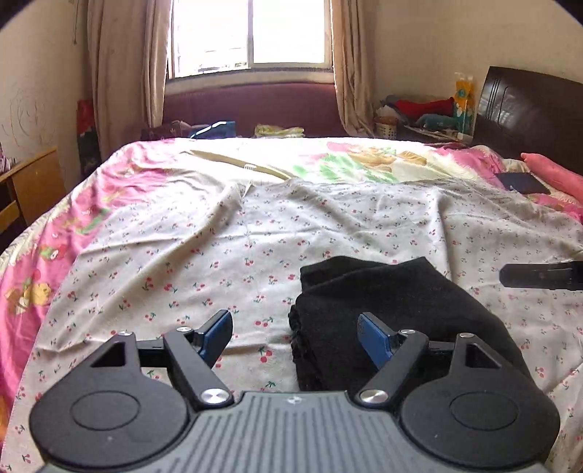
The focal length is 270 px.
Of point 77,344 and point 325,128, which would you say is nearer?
point 77,344

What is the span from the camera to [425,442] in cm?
4.0

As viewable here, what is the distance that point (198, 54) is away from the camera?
1758mm

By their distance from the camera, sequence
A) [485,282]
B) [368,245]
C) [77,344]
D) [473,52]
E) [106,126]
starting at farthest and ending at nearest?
[106,126]
[473,52]
[368,245]
[485,282]
[77,344]

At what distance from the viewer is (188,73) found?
6.015 ft

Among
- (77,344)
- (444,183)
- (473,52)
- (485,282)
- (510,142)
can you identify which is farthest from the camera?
(473,52)

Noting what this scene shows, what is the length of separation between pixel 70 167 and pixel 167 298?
2.155 metres

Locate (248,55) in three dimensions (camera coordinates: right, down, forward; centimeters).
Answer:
(-37.7, -165.0, 182.1)

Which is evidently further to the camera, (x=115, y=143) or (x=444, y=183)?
(x=115, y=143)

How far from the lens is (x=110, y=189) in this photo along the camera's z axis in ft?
2.048

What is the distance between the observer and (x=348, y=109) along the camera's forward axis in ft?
6.132

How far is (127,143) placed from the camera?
169.4cm

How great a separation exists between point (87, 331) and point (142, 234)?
210 mm

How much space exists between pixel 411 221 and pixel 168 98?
2.048 metres

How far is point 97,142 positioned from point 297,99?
5.413 feet

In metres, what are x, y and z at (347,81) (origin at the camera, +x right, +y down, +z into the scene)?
(0.414, -1.312, 1.767)

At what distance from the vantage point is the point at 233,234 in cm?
41.5

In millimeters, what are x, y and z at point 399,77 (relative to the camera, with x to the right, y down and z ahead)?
(906, -1481, 1829)

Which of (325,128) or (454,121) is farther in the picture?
(325,128)

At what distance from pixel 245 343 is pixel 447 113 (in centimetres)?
202.9

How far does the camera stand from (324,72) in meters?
1.860

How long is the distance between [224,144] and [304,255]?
0.778m

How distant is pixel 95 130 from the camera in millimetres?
1573
